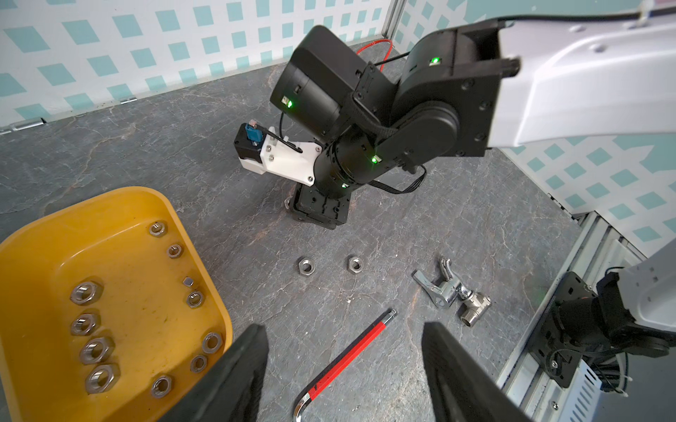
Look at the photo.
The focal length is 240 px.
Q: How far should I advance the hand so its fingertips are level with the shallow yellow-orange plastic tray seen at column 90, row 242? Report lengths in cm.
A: Approximately 19.2 centimeters
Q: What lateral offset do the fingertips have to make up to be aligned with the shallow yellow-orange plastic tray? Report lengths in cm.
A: 32.7 centimeters left
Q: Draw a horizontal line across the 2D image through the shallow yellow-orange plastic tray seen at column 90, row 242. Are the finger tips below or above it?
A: Below
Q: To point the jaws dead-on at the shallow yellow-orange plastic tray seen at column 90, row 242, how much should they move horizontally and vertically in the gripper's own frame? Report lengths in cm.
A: 32.7 centimeters left / 9.2 centimeters down
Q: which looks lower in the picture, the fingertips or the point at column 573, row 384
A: The point at column 573, row 384
